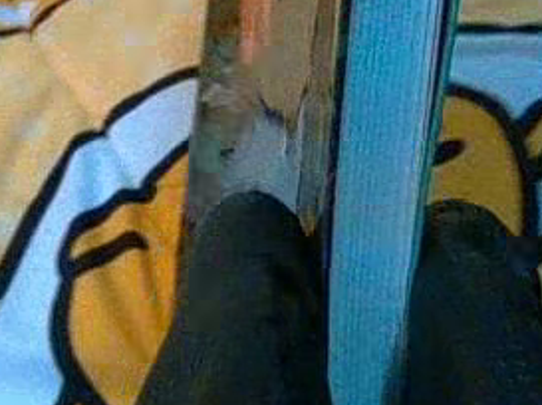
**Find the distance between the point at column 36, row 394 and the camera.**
~0.219 metres.

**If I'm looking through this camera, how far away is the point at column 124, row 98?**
~0.285 metres.

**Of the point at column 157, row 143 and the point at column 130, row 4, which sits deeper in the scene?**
The point at column 130, row 4.

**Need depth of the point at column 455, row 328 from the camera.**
~0.070 metres.

